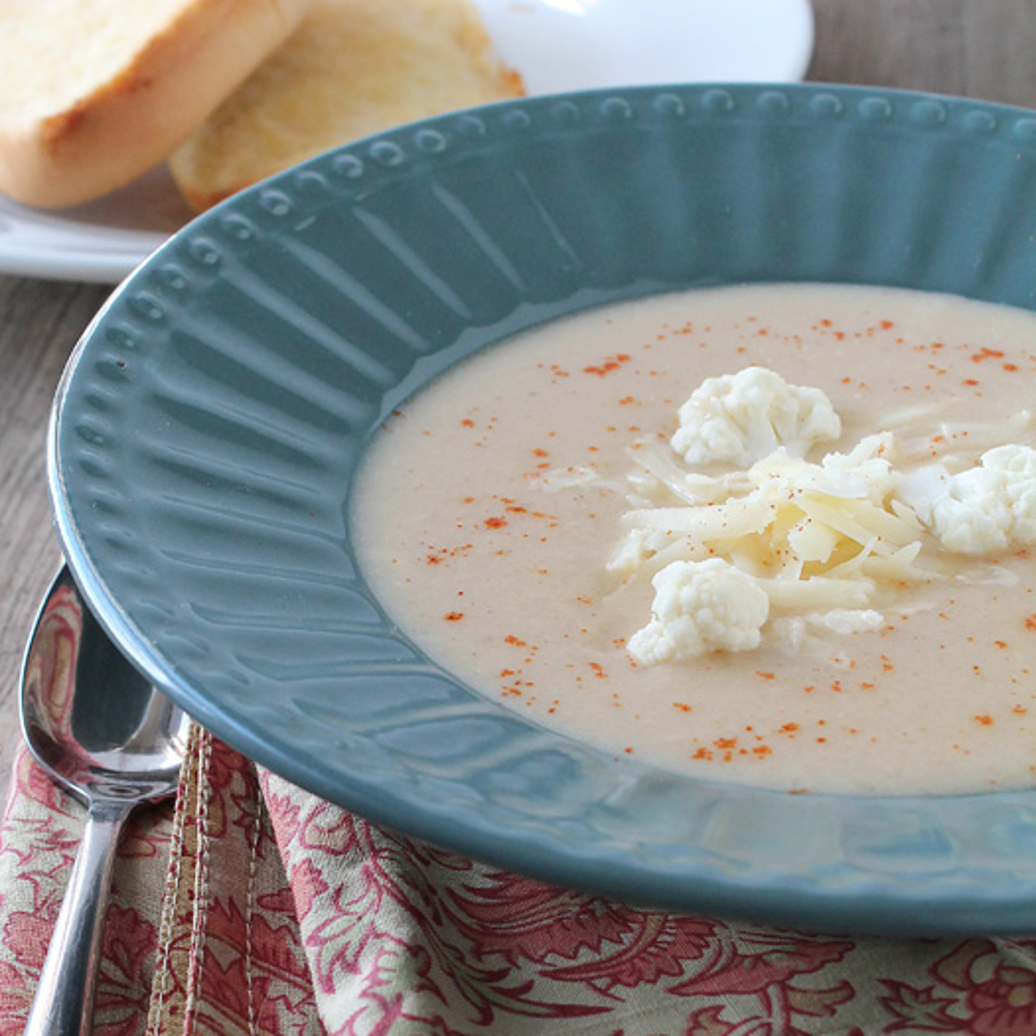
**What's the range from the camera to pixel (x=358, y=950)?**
Around 38.9 centimetres.

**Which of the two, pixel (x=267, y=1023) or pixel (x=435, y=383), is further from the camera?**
Pixel (x=435, y=383).

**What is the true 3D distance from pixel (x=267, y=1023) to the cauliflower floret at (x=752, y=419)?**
Around 13.5 centimetres.

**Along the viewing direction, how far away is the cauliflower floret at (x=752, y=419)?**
Around 45.1 centimetres.

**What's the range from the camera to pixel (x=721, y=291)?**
Around 50.8 centimetres.

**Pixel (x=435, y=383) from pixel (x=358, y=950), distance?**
Around 12.7 centimetres.

